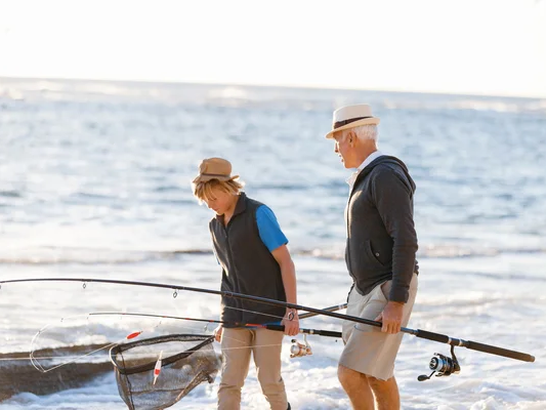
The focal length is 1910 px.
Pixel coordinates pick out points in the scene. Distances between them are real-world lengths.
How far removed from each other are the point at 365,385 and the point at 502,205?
98.2ft

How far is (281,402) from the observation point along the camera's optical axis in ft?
30.0

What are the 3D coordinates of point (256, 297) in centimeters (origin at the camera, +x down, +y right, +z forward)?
(41, -7, 849)

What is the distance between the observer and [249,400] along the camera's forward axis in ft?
39.8

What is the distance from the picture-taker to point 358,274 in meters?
8.62

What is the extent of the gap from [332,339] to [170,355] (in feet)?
19.8

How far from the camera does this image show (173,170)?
45.8 metres

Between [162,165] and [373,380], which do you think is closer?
[373,380]

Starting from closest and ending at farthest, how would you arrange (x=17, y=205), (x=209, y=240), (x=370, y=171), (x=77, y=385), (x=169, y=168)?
1. (x=370, y=171)
2. (x=77, y=385)
3. (x=209, y=240)
4. (x=17, y=205)
5. (x=169, y=168)

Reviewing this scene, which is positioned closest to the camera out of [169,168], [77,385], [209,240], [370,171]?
[370,171]

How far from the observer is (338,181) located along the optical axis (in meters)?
44.0

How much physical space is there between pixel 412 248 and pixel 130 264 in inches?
559

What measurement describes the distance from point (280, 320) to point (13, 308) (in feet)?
24.6

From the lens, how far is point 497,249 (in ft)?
86.7

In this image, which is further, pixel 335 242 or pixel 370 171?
pixel 335 242

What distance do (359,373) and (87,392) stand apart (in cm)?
464

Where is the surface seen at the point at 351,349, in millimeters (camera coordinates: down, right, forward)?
(637, 349, 8460)

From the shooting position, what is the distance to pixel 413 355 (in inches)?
583

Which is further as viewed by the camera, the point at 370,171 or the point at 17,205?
the point at 17,205

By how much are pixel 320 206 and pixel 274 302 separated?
27.1m

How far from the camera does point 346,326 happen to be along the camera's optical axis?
29.4ft

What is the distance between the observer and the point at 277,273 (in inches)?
358

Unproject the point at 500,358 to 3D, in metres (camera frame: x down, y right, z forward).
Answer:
(1.16, 1.73, 14.50)
